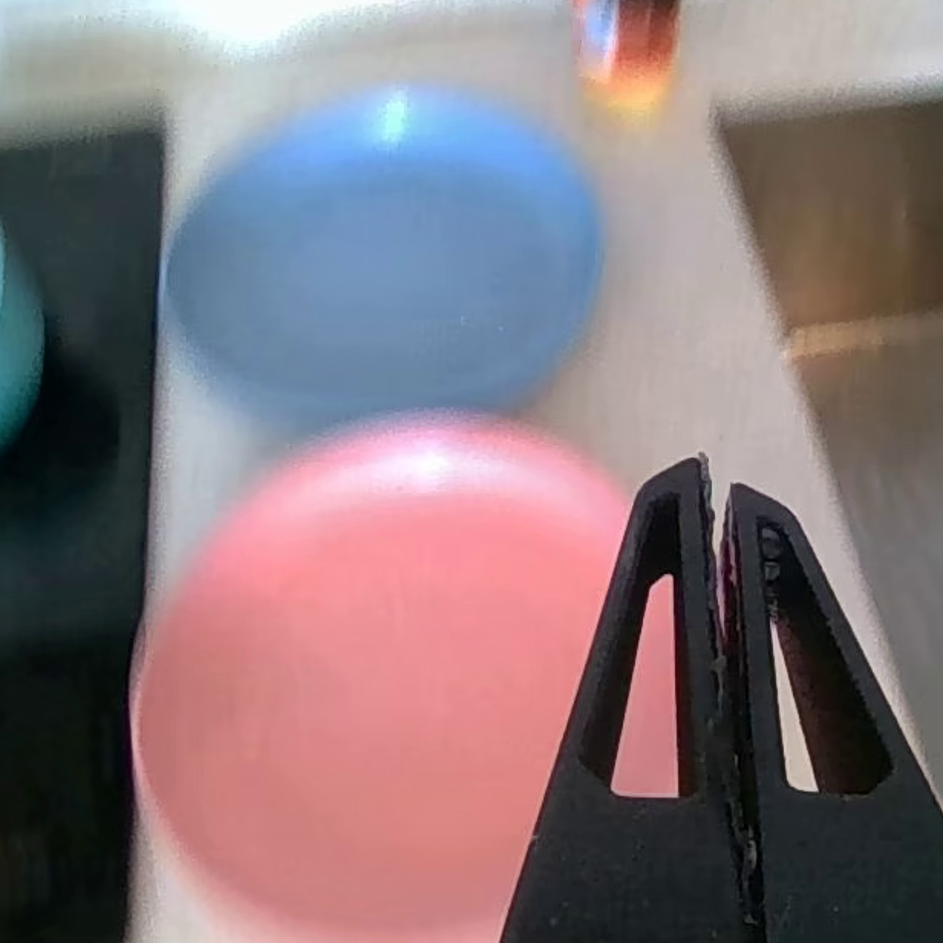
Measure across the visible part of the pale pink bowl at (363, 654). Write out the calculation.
Physical size ≈ 20.1 cm
Edges: (277, 928), (438, 420)
Size in pixels = √((438 - 277)² + (928 - 420)²) = 533 px
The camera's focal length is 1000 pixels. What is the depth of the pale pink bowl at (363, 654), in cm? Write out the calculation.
Depth = focal length × physical size / size in pixels = 1000 × 20.1 / 533 = 37.7 cm
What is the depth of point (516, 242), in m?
0.489
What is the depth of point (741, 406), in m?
0.452
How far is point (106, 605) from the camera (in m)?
0.397
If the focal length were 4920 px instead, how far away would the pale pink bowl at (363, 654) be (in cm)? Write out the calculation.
Depth = focal length × physical size / size in pixels = 4920 × 20.1 / 533 = 185.5 cm
